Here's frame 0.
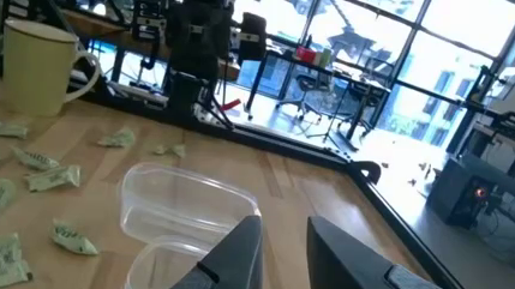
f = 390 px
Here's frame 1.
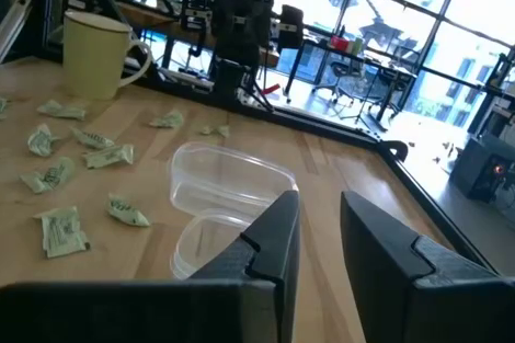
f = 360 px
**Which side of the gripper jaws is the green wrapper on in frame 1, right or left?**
left

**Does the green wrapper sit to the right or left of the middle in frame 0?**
left

